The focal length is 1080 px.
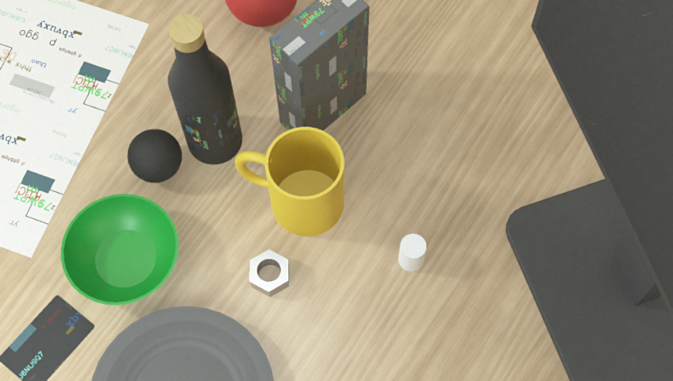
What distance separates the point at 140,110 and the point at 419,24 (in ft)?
1.070

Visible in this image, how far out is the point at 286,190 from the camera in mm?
1142

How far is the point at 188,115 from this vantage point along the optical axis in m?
1.054

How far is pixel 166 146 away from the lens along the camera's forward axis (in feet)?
3.641

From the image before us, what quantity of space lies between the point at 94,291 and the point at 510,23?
544 millimetres

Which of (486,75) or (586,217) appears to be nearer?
(586,217)

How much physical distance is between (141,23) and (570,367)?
601 mm

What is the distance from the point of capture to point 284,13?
118.4 cm

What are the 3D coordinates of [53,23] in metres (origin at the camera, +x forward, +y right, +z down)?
(1.227, -0.321, -0.189)

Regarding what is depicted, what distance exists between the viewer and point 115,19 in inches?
48.35

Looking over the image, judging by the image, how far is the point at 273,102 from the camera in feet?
3.892

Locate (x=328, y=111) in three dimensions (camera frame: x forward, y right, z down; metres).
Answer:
(1.143, -0.008, -0.083)

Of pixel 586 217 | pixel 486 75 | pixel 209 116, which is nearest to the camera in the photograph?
pixel 209 116

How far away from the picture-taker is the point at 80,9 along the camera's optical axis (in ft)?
4.047

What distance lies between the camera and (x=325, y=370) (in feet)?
3.519

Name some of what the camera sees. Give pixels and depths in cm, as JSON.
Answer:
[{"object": "cylinder", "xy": [412, 252], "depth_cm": 107.5}, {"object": "nut", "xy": [265, 261], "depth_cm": 110.2}]

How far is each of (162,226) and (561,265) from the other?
0.410 metres

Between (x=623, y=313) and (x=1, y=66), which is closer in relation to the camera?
(x=623, y=313)
